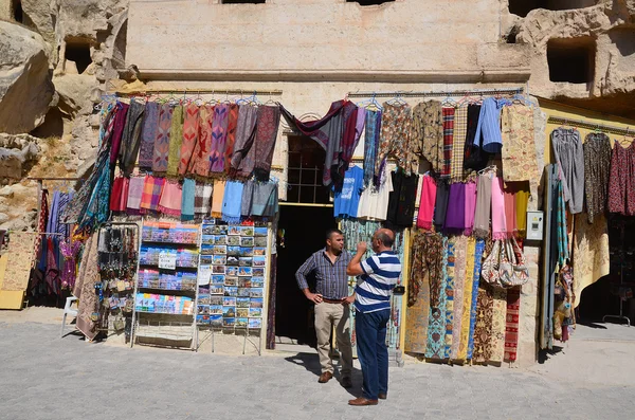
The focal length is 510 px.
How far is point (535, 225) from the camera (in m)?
6.871
